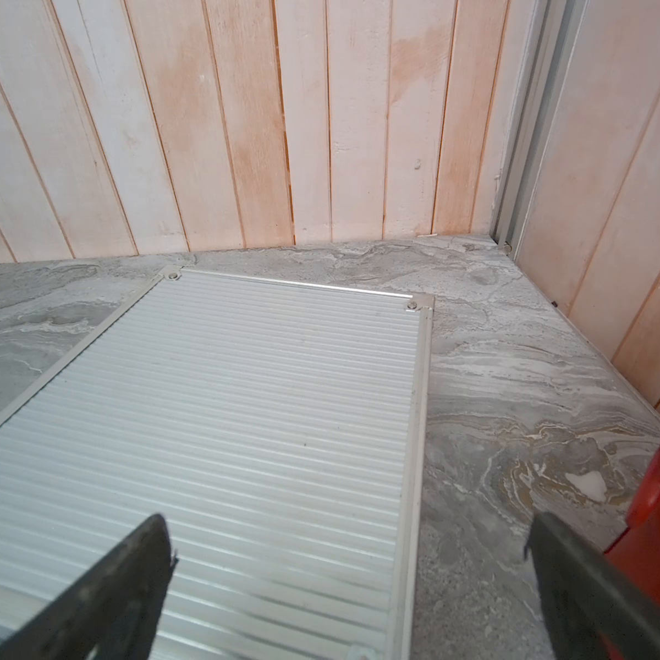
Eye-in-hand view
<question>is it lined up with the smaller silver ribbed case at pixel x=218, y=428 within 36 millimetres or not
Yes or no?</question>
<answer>no</answer>
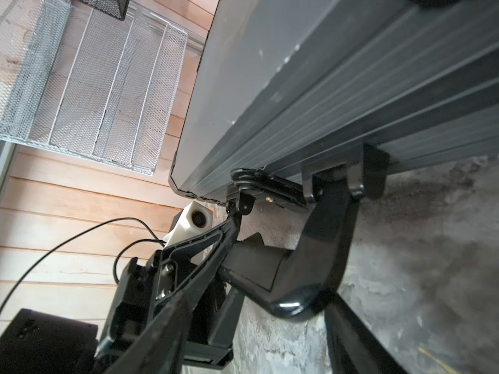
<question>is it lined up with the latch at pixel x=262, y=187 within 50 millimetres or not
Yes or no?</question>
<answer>yes</answer>
